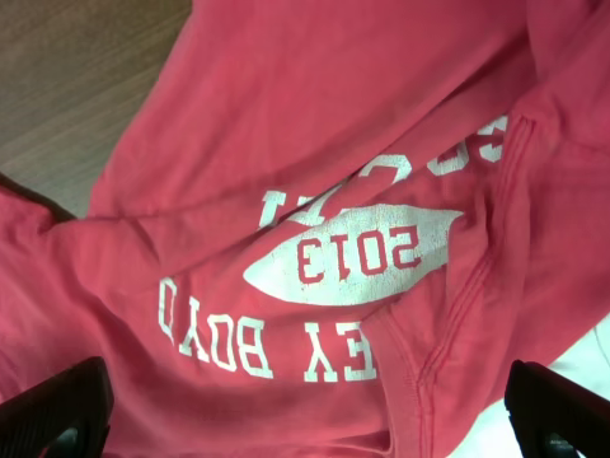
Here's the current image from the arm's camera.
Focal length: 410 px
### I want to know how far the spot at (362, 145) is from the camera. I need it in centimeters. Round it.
It's about 25 centimeters away.

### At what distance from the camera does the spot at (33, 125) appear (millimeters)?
I'd say 307 millimeters.

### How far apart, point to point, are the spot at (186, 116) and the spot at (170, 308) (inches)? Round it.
About 5 inches.

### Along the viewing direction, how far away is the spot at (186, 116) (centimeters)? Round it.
I'd say 28 centimeters.

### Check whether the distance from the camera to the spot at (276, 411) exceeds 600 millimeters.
No

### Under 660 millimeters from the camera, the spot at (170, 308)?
Yes

